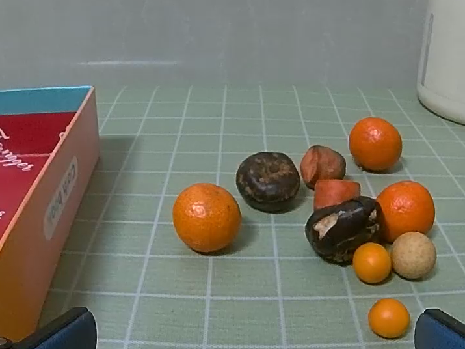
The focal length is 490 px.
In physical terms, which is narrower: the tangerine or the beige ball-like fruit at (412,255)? the beige ball-like fruit
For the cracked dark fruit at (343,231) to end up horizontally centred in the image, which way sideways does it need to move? left
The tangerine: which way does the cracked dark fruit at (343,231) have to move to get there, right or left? left
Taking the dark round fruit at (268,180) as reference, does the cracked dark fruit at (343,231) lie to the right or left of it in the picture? right
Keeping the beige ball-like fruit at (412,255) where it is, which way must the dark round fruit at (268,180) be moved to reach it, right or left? right
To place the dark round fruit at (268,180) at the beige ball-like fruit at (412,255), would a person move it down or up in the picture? down
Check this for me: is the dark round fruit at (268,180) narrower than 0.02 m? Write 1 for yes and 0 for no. 0
